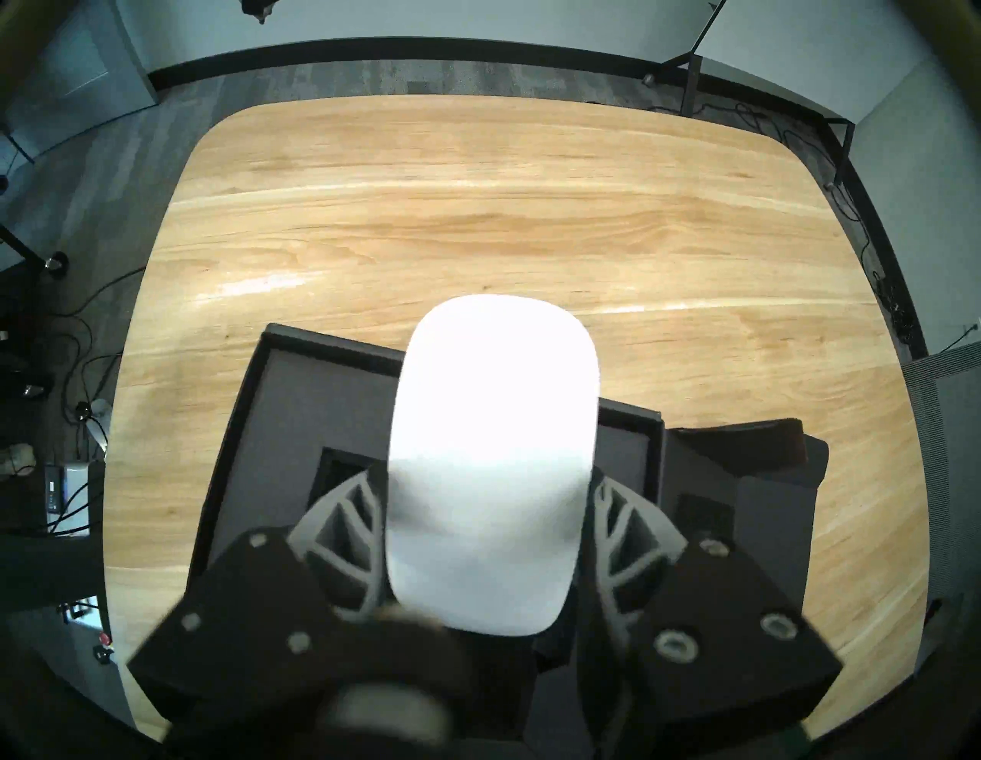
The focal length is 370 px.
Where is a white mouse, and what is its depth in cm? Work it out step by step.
Location: (492, 444)
Opposite edges: (389, 450), (589, 476)
Size in pixels = √((589 − 389)² + (476 − 450)²) = 202 px
Real size ≈ 5.6 cm
Depth = focal length × real size ÷ size in pixels = 370 × 5.6 ÷ 202 = 10.3 cm
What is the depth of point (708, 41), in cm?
114.7
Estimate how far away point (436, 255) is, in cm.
37.1
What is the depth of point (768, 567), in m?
0.324
